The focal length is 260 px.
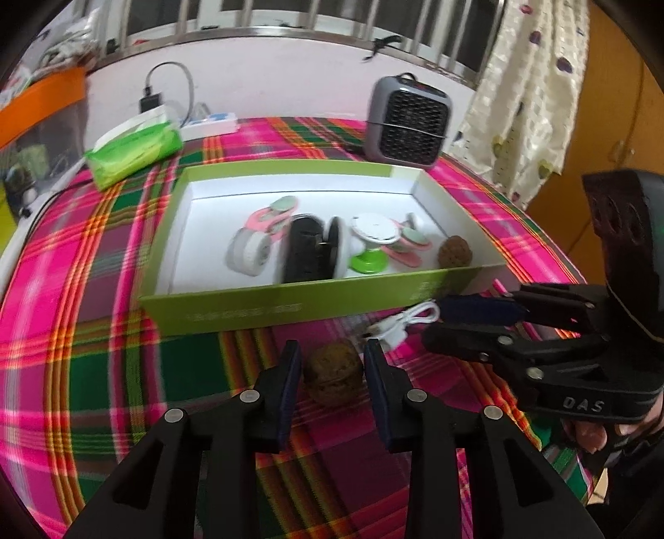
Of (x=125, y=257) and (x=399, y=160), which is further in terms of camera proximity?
(x=399, y=160)

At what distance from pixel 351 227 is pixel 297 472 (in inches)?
5.56

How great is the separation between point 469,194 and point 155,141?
454 millimetres

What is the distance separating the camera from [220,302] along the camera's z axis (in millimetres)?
109

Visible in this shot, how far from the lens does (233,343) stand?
0.424 feet

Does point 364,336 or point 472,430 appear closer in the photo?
point 472,430

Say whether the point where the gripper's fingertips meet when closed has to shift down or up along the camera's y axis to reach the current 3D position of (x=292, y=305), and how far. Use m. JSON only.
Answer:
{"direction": "up", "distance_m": 0.023}

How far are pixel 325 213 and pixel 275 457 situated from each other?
7.44 inches

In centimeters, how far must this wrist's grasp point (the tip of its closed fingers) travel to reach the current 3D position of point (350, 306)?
2.6

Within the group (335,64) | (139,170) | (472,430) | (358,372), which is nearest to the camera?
(472,430)

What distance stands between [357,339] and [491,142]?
80.3cm

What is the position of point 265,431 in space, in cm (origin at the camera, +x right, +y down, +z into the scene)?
(-2.0, 4.5, 6.6)

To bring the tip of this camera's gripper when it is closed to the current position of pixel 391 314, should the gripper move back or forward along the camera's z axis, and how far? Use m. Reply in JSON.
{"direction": "forward", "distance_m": 0.028}

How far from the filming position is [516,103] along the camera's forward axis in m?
0.461

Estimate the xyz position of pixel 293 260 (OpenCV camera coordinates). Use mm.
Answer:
(-22, -13, 146)

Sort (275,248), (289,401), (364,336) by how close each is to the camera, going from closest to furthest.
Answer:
(289,401) < (364,336) < (275,248)

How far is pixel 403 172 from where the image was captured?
0.247 meters

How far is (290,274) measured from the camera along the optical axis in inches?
5.50

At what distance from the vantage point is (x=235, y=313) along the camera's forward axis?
119mm

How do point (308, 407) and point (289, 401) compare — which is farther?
point (308, 407)

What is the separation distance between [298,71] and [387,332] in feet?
1.869

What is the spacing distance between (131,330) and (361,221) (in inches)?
6.43

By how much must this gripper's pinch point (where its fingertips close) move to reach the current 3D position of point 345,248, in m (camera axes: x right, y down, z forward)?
(0.007, -0.052, 0.003)

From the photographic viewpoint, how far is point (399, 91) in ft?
0.807

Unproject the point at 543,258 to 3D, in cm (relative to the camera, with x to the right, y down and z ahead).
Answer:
(29.0, -3.2, 26.1)

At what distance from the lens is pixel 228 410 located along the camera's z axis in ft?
0.226

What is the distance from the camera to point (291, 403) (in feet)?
0.277
